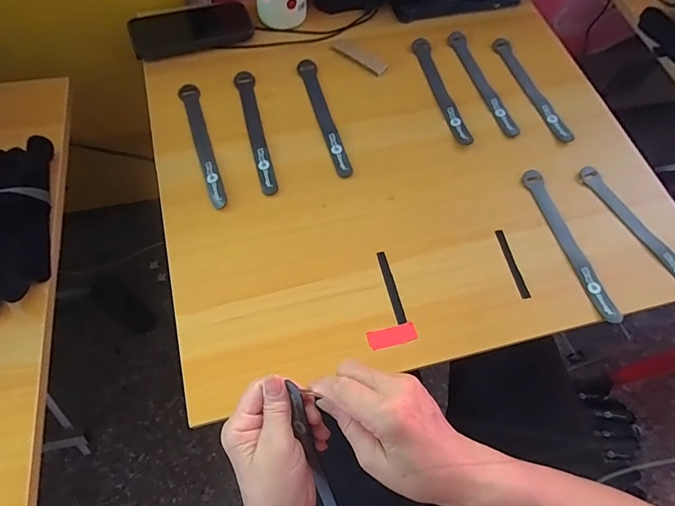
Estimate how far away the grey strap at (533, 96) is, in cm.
54.9
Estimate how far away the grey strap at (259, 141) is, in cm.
50.4
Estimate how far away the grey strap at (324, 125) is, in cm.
51.7
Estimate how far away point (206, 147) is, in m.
0.490
